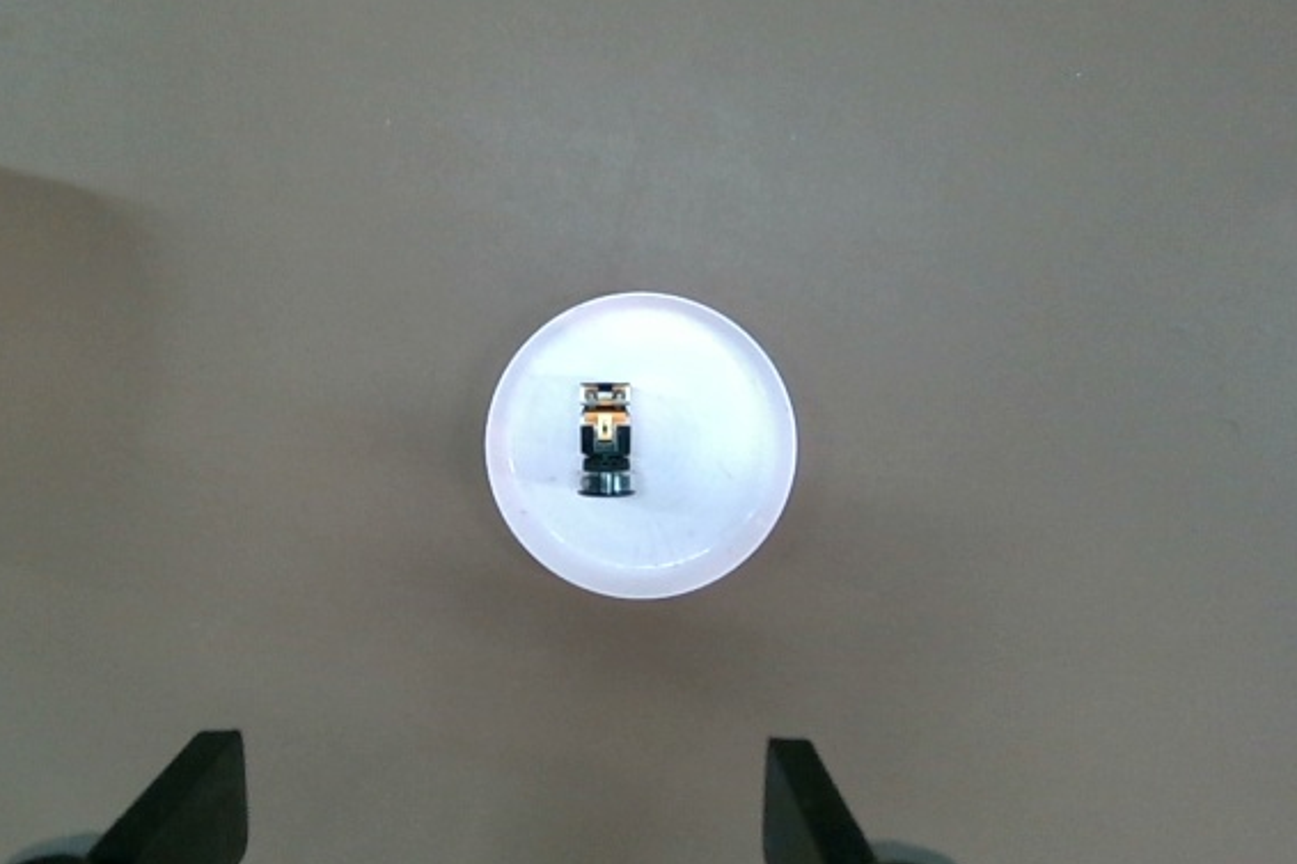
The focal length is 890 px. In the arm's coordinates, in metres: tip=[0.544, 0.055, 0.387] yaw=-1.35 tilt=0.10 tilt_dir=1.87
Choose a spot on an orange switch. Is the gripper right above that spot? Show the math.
Orange switch: pixel (606, 443)
Where the gripper would land: (608, 463)
Offset right in the picture ≈ -0.001 m
Offset up in the picture ≈ 0.013 m
Picture right, in the arm's axes = (cos(yaw), sin(yaw)) = (cos(-1.35), sin(-1.35)) = (0.219, -0.976)
Picture up, in the arm's axes = (-sin(yaw), cos(yaw)) = (0.976, 0.219)
Move = offset right × picture right + offset up × picture up = -0.001 × (0.219, -0.976) + 0.013 × (0.976, 0.219) = (0.012, 0.004) m
New position = tip + move = (0.544, 0.055) + (0.012, 0.004) = (0.556, 0.059) m
Length of the move = √(0.012² + 0.004²) = 0.013 m
Lined up (within 0.02 m)? 0.013 < 0.02, so yes
